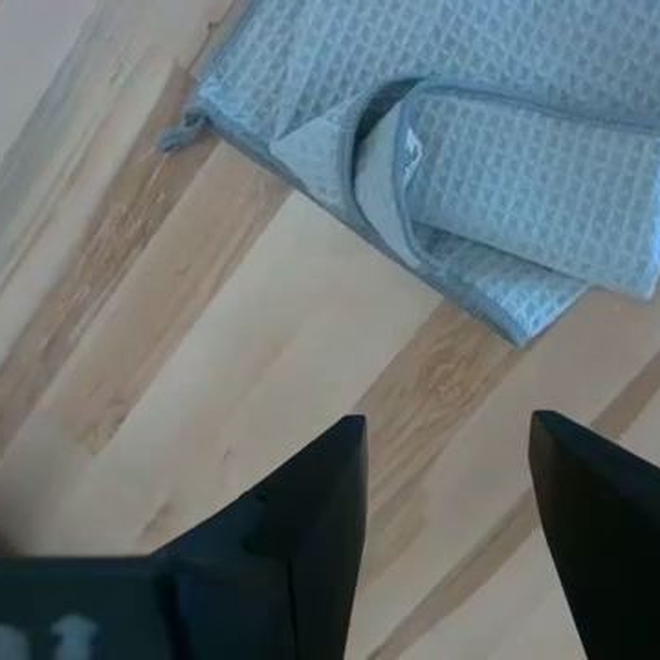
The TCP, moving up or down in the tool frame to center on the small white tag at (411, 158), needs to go 3.9 cm up.
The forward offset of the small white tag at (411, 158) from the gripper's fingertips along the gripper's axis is 18.1 cm.
